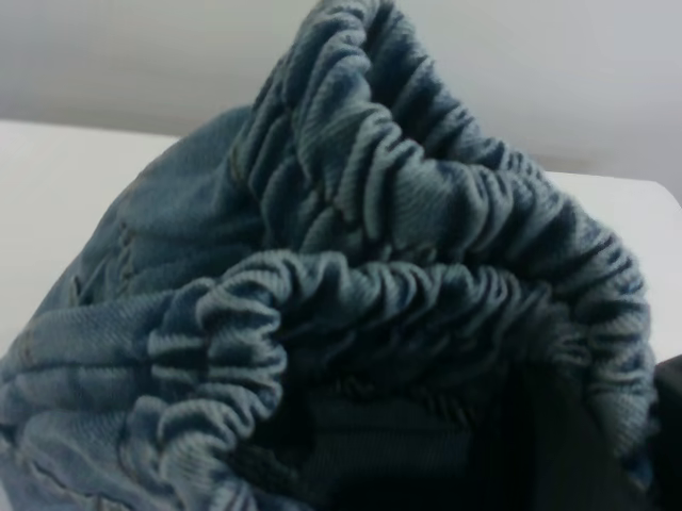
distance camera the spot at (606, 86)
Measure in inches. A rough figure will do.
Around 25 in
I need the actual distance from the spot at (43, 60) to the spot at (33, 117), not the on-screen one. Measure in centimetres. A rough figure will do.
Around 5 cm
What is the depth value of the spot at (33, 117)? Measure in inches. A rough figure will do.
Around 18 in
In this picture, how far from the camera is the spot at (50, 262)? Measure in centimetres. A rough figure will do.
Around 36 cm
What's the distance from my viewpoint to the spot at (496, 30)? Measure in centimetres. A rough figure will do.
Around 54 cm
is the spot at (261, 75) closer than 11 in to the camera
Nope
